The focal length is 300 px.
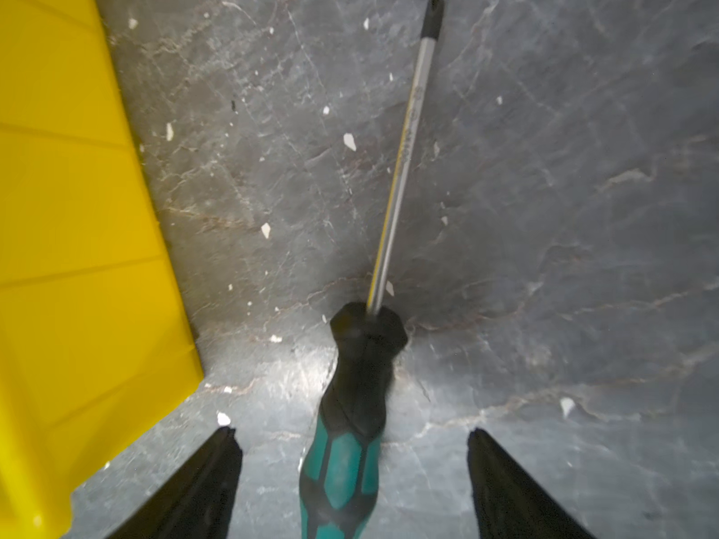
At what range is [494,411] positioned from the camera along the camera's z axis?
0.410 ft

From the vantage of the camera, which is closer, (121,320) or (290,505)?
(121,320)

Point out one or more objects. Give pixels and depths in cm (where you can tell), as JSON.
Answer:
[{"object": "shaft", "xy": [399, 163]}, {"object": "floor", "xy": [594, 234], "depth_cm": 10.6}, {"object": "handle", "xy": [344, 466], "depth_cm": 11.1}]

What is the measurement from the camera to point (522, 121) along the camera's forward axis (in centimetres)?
10.5

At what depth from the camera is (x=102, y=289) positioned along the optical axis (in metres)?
0.113

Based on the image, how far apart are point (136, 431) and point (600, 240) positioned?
7.30 inches

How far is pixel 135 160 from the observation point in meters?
0.140

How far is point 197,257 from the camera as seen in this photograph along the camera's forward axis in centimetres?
14.6

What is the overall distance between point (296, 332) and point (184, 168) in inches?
3.44

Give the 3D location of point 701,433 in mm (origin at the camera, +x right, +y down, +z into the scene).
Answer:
(123, 55, 108)

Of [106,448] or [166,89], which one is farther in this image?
[166,89]

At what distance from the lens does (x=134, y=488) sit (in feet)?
0.610

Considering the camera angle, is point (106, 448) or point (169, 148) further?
point (169, 148)

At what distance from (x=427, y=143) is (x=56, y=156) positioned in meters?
0.132

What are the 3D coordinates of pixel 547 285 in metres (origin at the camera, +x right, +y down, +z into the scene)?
(0.070, 0.006, 0.112)

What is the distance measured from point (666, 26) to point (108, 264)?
204mm

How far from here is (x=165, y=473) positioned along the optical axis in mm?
177

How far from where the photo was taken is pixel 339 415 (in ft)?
0.366
